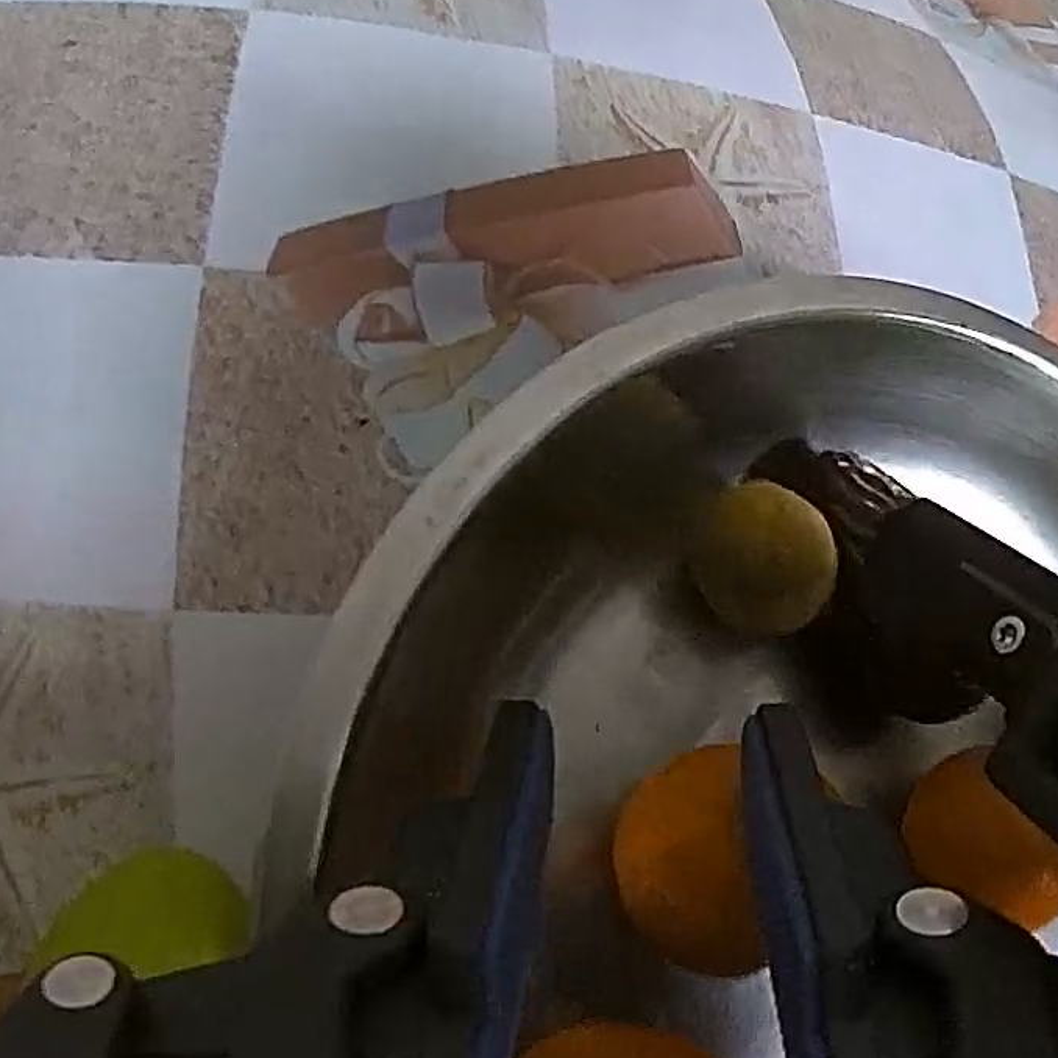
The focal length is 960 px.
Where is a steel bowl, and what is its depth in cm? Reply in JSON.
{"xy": [528, 573], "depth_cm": 14.0}
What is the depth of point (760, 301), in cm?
15.4
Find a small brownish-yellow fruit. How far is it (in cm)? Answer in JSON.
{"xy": [762, 551], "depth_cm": 15.5}
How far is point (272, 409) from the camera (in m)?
0.15
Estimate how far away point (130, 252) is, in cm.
14.5
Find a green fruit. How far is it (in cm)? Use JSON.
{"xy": [164, 910], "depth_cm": 9.3}
